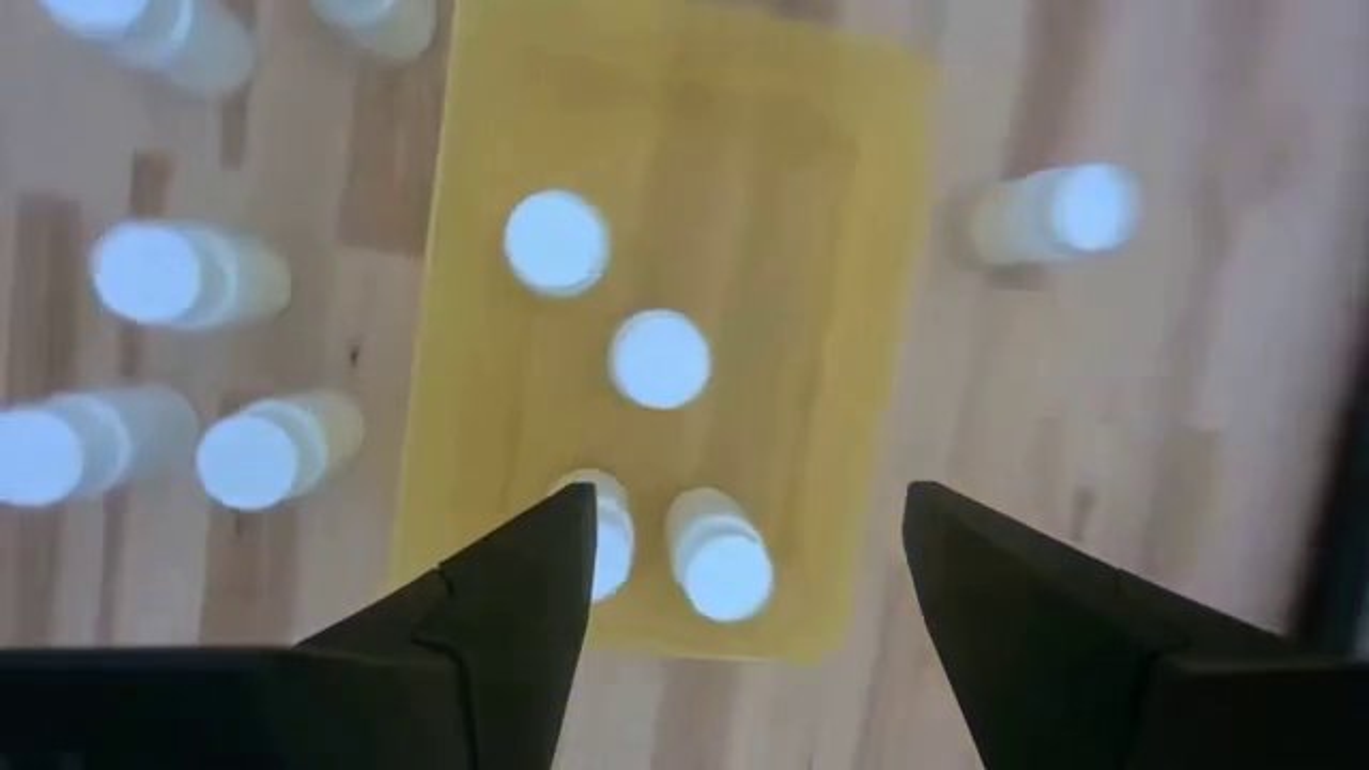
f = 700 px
<question>What's the overall length of the bottle at x=187, y=276? Answer in centimeters.</question>
<answer>7</answer>
<question>Grasp planning: width of the bottle at x=187, y=276? Answer in centimeters.</question>
<answer>4</answer>
<question>Jaw opening for the round white cap at x=657, y=356? Answer in centimeters.</question>
<answer>4</answer>
<question>How far is the round white cap at x=657, y=356 to the bottle at x=187, y=276? Answer in centimeters.</question>
<answer>17</answer>
